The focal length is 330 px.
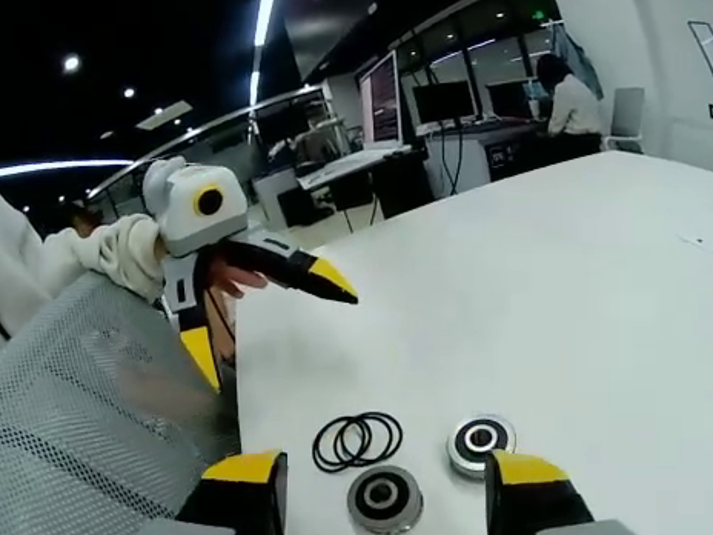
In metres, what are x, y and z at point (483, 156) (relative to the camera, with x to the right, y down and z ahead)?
(0.743, -0.683, 1.768)

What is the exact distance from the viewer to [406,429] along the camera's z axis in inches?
7.99

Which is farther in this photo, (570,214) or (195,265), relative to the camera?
(570,214)

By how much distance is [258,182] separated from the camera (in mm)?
3340

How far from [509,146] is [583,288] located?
1.808 metres

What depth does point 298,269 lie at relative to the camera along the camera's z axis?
269 millimetres

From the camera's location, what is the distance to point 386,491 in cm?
14.7

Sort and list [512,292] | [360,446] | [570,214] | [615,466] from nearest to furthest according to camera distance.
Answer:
[615,466]
[360,446]
[512,292]
[570,214]

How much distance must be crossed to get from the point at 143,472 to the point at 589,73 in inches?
95.83

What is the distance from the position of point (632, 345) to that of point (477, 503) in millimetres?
178

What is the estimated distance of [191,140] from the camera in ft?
13.018

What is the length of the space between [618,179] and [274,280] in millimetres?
718

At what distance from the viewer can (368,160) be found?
72.9 centimetres

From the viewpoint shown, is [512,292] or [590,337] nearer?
[590,337]

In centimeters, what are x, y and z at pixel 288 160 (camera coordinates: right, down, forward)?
(-72.5, -113.9, 327.6)

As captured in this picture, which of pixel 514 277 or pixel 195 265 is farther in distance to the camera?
pixel 514 277

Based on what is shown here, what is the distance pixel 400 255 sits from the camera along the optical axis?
466mm

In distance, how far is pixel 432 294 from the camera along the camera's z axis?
1.146ft

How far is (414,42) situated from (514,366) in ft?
14.312

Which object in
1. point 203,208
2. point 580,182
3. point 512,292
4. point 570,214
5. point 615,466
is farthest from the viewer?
point 580,182

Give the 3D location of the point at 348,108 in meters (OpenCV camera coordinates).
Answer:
(-0.136, -2.186, 4.089)

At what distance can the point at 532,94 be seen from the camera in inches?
71.16

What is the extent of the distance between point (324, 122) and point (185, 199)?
3.483m
